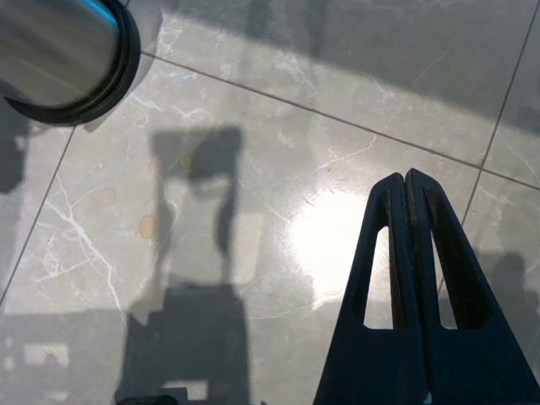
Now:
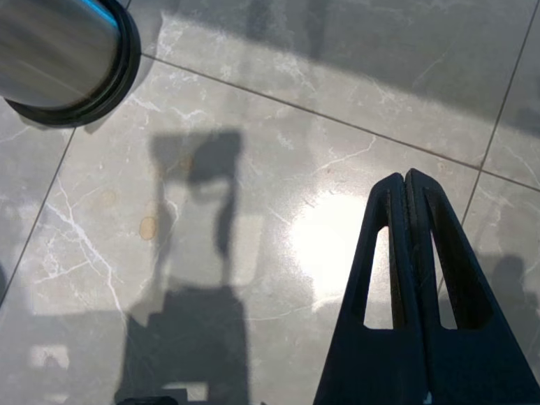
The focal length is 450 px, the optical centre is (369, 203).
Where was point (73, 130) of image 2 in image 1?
[72, 129]
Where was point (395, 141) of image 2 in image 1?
[396, 140]
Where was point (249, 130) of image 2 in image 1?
[249, 129]
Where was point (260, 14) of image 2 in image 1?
[260, 12]
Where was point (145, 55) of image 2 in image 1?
[145, 53]
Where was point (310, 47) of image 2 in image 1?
[310, 45]
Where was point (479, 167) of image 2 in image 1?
[480, 166]
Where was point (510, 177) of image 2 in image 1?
[511, 176]
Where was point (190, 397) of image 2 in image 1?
[190, 396]
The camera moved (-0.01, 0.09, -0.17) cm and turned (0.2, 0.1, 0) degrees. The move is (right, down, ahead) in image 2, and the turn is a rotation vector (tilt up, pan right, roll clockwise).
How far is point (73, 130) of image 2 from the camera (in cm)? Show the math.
Same point in image 1: (72, 129)
Lens distortion: small
Without the rotation = (72, 129) rotated by (-0.2, -0.1, 0) degrees = (71, 131)
Parallax in x = 71 - 73 = -2 px, too small to triangulate
Depth ≈ 67.7 cm
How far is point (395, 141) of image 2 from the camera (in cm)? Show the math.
Same point in image 1: (396, 140)
Lens distortion: small
Without the rotation = (396, 140) rotated by (-0.2, -0.1, 0) degrees = (395, 142)
Parallax in y = 142 - 141 = 1 px, too small to triangulate
Depth ≈ 64.5 cm
